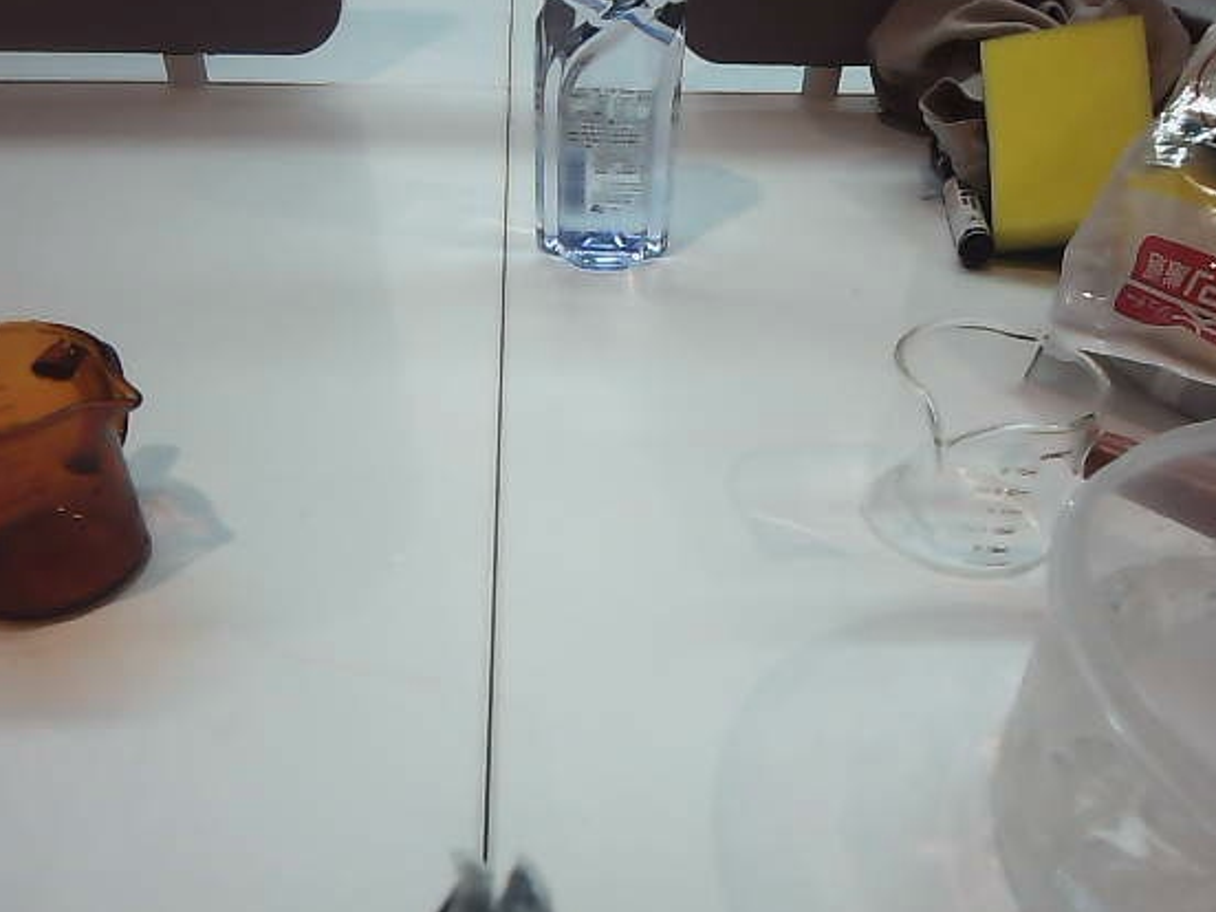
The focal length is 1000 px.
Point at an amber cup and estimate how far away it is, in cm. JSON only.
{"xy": [16, 468], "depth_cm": 24.2}
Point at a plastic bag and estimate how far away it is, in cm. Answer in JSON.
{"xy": [1199, 236], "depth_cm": 33.6}
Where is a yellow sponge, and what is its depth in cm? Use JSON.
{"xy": [1067, 126], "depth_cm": 45.4}
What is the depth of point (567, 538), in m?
0.304
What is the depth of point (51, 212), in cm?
47.4
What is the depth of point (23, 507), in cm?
25.0
